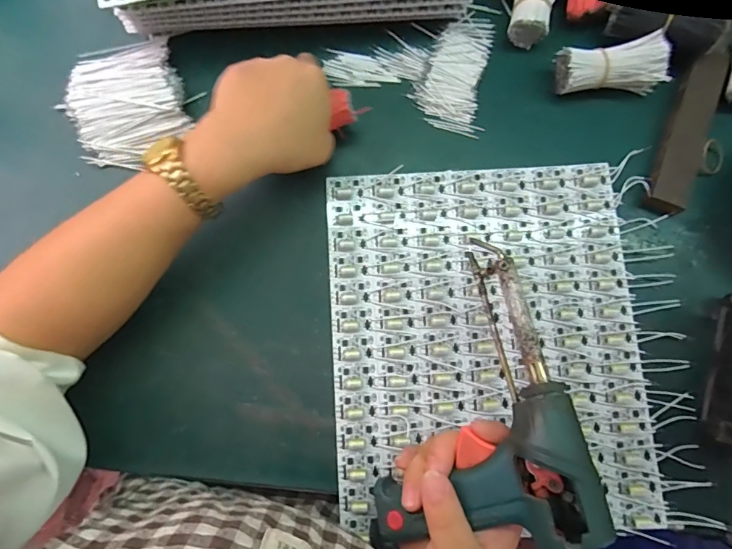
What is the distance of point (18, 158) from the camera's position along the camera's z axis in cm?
39.3

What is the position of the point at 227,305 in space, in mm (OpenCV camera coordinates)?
(-112, 25, 357)

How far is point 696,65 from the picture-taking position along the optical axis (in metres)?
0.389

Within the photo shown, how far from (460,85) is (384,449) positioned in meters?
0.311

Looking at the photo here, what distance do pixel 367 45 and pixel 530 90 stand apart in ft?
0.503

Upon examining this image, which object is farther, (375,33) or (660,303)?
(375,33)

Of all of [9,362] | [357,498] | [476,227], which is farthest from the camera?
[476,227]

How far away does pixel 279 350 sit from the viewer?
352mm

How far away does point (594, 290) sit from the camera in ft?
1.183

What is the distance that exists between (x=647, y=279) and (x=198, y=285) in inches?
14.55

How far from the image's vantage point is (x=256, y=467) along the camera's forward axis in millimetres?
339

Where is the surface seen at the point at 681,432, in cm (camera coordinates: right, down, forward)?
(24.5, 12.3, 34.1)

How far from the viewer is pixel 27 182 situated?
397mm

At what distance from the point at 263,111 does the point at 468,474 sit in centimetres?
27.0

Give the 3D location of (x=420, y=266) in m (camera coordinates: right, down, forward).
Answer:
(0.045, -0.007, 0.361)

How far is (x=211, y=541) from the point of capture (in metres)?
0.210

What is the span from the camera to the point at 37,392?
24.8 centimetres

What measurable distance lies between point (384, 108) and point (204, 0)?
0.164 metres

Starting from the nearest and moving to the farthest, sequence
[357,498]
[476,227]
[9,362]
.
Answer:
[9,362], [357,498], [476,227]

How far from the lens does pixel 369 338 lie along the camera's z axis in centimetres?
35.2

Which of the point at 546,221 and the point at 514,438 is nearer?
the point at 514,438

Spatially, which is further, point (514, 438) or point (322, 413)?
point (322, 413)
